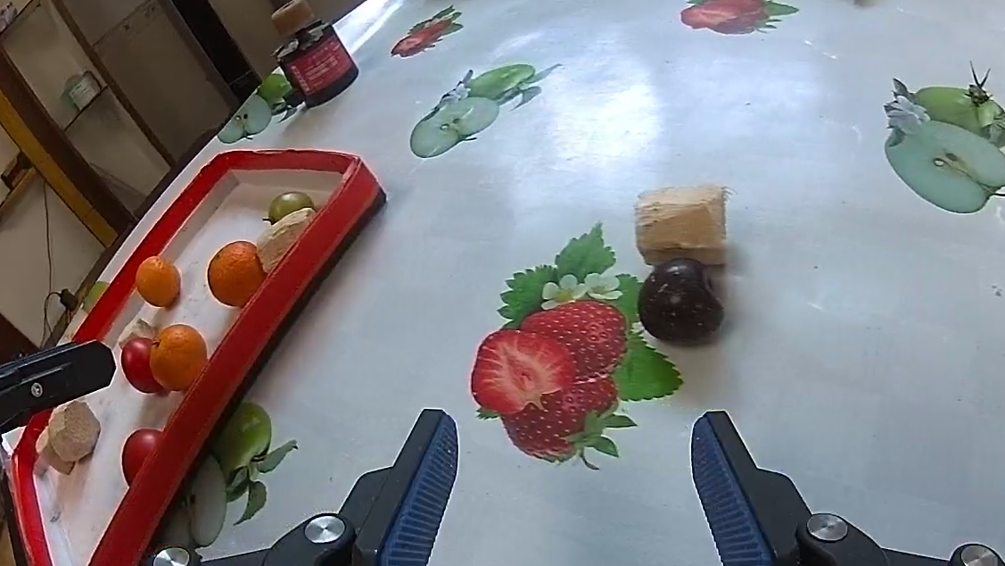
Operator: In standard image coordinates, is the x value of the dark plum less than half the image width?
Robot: no
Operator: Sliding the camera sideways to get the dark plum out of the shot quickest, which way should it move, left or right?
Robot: left
